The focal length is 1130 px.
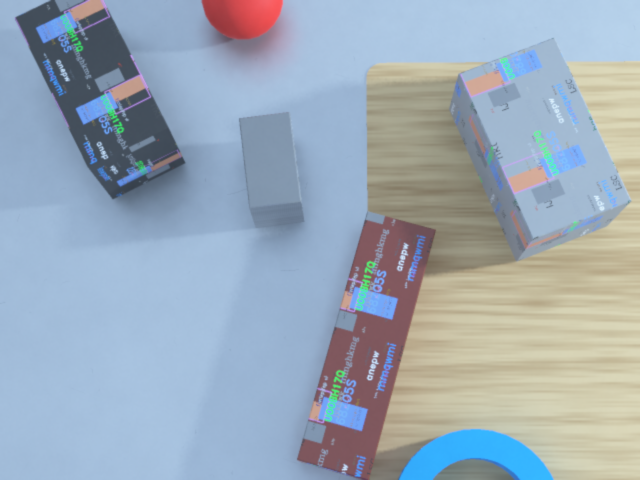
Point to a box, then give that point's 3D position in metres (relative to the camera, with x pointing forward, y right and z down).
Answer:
[100,93], at (0.769, -0.150, -0.100)

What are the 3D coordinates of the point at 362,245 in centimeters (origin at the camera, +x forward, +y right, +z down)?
(78.9, 3.0, 0.4)

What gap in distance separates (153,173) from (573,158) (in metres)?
0.303

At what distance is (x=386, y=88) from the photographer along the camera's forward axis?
855 millimetres

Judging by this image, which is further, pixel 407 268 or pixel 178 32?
pixel 178 32

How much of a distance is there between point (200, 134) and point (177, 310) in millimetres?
135

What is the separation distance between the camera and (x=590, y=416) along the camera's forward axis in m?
0.797

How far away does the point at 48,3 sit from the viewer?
0.785 metres

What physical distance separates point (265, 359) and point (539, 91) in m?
0.270

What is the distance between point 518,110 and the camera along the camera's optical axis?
0.771m

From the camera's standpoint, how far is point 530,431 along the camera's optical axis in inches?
31.33

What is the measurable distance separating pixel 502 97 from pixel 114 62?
26.8 centimetres

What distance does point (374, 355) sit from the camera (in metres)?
0.771

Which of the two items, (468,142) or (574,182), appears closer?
(574,182)

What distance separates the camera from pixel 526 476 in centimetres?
76.5

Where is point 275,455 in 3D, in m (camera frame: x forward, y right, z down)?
(0.797, -0.032, 0.153)

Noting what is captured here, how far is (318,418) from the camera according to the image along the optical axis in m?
0.763
